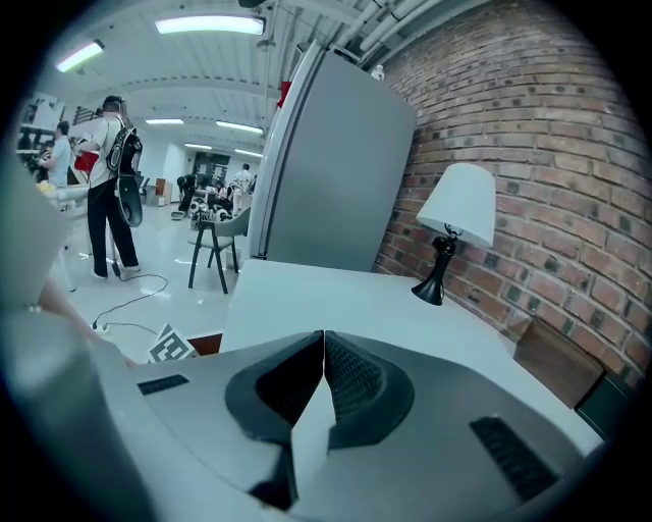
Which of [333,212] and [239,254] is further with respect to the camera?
[239,254]

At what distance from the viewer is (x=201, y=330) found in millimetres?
775

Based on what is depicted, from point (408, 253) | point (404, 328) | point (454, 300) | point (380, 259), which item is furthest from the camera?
point (380, 259)

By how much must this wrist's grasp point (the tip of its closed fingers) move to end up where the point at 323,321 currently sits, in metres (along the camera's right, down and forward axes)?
(0.002, 0.038, 0.103)

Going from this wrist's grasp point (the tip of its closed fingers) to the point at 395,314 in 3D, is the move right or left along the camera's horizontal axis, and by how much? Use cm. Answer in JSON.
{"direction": "right", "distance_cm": 14.0}

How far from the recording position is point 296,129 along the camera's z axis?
39.2 cm

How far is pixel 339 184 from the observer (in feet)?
1.663

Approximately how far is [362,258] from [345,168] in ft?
1.215

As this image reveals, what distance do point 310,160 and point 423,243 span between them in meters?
0.515

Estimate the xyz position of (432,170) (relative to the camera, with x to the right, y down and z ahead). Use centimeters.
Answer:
(44.3, -36.5, 51.8)

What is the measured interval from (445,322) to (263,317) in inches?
14.47

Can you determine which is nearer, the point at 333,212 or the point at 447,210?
the point at 447,210

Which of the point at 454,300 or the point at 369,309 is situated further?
the point at 454,300

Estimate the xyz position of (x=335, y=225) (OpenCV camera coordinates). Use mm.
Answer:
(34, -119, 562)

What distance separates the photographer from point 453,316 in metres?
0.311

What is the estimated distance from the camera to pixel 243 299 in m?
0.205

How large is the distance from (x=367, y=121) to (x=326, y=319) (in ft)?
2.143

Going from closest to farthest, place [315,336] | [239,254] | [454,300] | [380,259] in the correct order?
[315,336]
[454,300]
[380,259]
[239,254]

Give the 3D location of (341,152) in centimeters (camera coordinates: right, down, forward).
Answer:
(5.2, -36.2, 46.6)

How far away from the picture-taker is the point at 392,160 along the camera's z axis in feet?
1.783

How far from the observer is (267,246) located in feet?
1.641

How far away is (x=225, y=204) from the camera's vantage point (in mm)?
3576

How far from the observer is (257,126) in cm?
277.2

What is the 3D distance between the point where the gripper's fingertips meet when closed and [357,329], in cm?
12.6

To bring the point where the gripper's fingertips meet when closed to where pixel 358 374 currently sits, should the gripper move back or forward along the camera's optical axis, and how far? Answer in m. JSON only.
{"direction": "back", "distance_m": 0.035}

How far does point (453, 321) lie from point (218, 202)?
4829 millimetres

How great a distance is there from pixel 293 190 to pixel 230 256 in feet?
4.839
